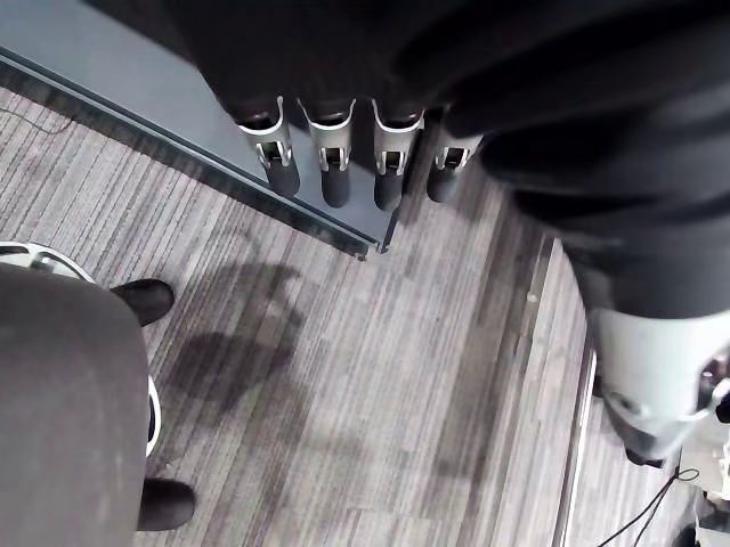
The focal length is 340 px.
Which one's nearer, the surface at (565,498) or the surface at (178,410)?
the surface at (178,410)
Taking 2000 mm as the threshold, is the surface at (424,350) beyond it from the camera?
nope
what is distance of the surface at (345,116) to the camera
125 mm
